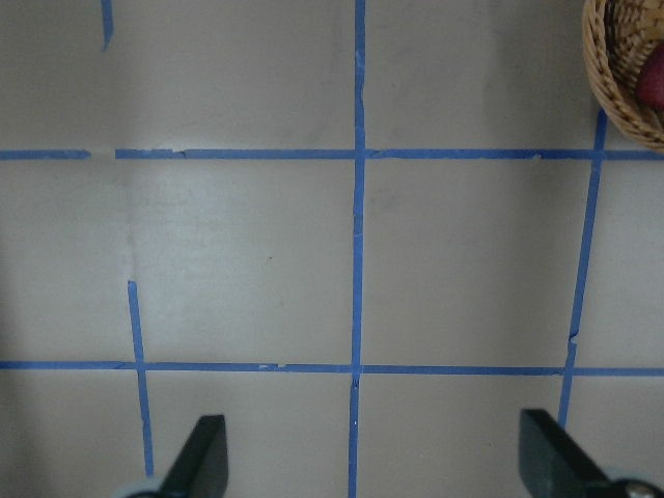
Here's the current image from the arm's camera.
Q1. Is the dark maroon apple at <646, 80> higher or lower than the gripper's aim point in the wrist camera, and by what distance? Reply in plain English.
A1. Moving 6.9 inches up aligns it.

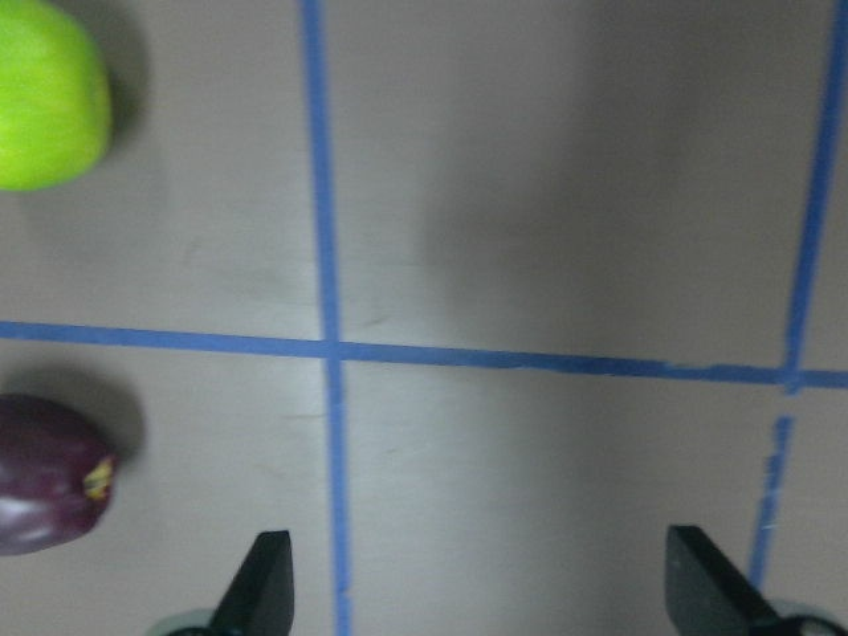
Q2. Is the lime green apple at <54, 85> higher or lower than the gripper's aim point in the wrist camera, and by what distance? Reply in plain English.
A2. Moving 5.4 inches up aligns it.

